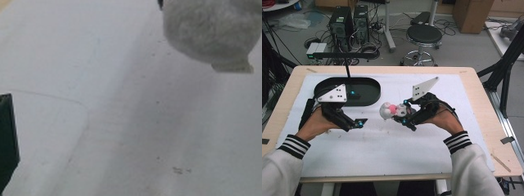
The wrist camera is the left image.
Guess how far the point at 156,107 is from the lens. 12.7 inches
Which object, the point at 108,165 or the toy at 221,2, has more distance to the camera? The point at 108,165
Report the depth value at the point at 70,43. 16.4 inches
